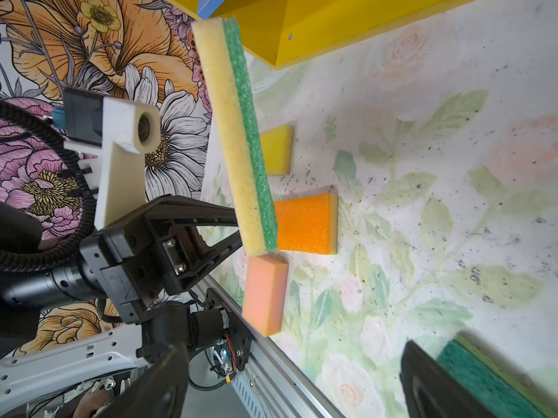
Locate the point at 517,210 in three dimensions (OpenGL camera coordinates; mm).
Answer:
(173, -1, -158)

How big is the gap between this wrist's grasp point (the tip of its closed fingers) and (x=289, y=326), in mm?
267

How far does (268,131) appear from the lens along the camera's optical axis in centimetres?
39.8

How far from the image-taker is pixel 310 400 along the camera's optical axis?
0.952ft

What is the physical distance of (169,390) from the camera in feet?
0.25

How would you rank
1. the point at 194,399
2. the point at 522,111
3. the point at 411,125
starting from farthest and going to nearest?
the point at 194,399 → the point at 411,125 → the point at 522,111

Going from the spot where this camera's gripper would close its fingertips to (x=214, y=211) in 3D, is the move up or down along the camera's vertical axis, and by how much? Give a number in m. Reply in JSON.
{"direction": "up", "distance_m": 0.053}

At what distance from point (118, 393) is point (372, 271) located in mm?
462

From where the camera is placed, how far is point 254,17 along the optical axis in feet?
1.25

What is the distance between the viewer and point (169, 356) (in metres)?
0.08

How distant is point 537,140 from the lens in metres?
0.15

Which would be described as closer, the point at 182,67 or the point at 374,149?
the point at 374,149

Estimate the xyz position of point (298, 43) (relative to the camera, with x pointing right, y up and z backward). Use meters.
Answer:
(0.031, 0.237, -0.371)

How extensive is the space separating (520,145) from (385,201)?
10.7 cm

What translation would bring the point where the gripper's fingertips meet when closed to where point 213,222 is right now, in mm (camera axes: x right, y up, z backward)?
(-55, 45, -93)

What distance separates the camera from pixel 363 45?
28.5cm

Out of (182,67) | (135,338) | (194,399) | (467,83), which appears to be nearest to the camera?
(467,83)

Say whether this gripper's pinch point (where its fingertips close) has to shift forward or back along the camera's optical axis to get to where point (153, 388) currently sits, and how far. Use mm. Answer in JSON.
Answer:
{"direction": "back", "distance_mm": 22}

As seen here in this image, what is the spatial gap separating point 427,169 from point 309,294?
7.87 inches

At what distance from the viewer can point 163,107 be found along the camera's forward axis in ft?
2.12

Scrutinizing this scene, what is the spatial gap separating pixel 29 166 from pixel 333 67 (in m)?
0.63

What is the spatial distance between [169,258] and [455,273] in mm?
230

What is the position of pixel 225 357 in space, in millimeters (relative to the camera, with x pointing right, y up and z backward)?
(-101, -270, -448)

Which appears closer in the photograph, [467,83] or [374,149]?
[467,83]

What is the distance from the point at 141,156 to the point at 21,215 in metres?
0.09

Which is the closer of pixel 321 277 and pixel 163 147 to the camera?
pixel 321 277

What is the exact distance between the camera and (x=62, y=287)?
0.19 meters
